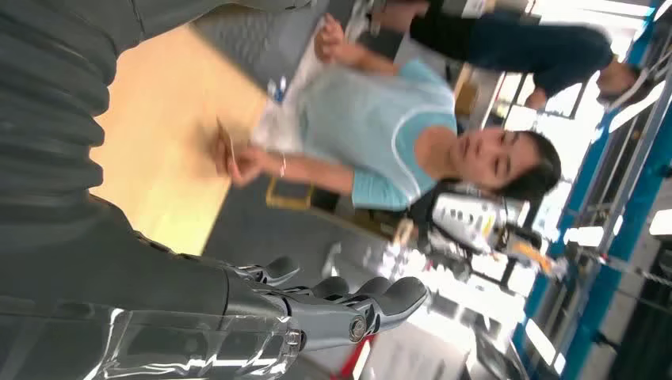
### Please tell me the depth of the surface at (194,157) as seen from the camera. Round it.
23 in

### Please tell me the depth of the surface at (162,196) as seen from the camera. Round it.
22 in

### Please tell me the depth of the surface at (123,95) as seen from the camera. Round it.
17 in

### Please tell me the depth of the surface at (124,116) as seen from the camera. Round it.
17 in

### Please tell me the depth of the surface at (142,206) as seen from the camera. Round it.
21 in

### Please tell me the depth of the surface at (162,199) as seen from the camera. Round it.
22 in

